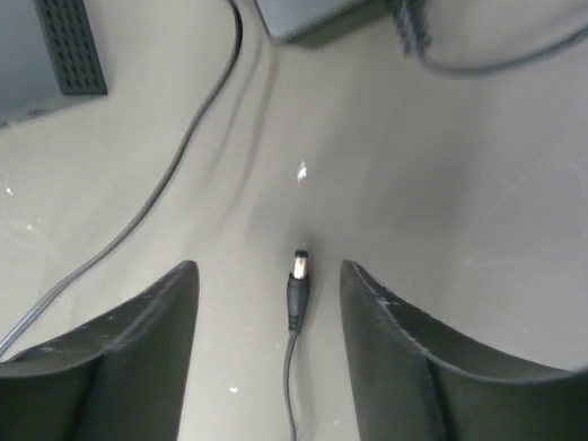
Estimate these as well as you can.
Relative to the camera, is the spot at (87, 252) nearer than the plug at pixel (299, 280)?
Nope
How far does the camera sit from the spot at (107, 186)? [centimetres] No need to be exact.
20 cm
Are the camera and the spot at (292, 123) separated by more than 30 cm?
Nope
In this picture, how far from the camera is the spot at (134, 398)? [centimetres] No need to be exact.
8 cm
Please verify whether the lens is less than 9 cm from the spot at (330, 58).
Nope
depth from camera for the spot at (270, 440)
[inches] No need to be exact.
8 in
